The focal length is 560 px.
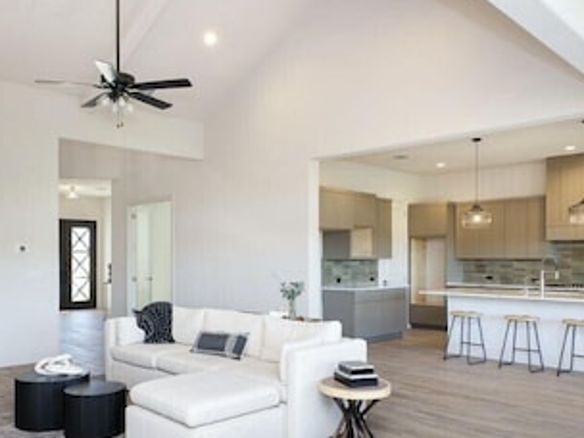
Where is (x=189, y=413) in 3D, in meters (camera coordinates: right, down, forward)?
(-0.63, 1.20, 3.34)

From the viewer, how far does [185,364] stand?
4742mm

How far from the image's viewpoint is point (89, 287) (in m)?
13.8

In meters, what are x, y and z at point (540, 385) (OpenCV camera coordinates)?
(2.61, 1.77, 5.93)

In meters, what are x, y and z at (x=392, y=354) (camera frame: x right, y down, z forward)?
(1.39, 1.90, 7.76)

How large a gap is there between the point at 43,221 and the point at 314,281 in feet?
11.5

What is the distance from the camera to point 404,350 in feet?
26.5

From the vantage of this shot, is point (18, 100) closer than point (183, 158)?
Yes

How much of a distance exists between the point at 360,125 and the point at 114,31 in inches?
119

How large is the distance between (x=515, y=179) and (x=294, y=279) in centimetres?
461

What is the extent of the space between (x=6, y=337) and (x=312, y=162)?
4344 millimetres

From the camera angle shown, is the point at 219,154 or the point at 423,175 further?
the point at 423,175

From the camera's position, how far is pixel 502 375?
20.9 ft

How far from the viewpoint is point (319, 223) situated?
8.20m

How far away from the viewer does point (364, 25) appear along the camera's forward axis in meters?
6.92

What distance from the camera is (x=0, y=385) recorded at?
18.2 ft

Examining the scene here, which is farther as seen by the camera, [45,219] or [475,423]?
[45,219]

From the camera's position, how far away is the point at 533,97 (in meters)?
5.50

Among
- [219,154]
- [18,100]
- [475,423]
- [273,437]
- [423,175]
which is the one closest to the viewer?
[273,437]

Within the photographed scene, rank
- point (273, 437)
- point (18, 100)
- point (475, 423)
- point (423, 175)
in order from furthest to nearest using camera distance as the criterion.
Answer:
1. point (423, 175)
2. point (18, 100)
3. point (475, 423)
4. point (273, 437)

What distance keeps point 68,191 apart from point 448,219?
817 centimetres

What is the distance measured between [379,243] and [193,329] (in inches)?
183

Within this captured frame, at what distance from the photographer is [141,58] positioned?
7032mm
